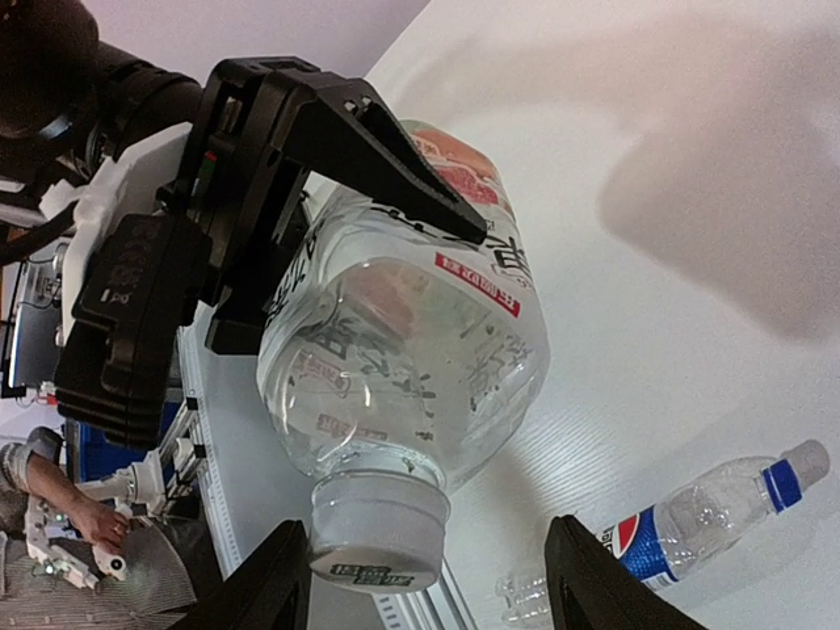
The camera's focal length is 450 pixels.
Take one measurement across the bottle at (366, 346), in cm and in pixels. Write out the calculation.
Physical size ≈ 8.2 cm
Edges: (276, 297), (516, 427)
Size in pixels = √((516 − 276)² + (427 − 297)²) = 273 px
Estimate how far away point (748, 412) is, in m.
0.251
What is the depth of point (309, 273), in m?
0.123
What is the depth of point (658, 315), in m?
0.308
